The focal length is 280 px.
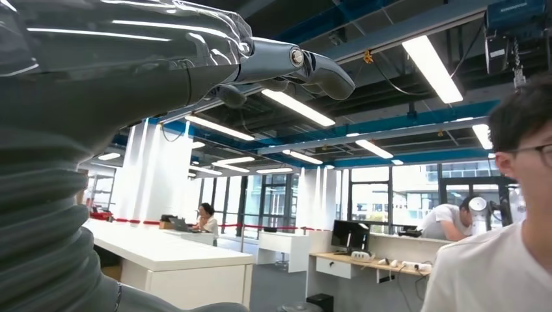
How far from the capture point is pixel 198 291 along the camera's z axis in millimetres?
464

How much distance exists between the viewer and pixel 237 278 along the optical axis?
51.6cm
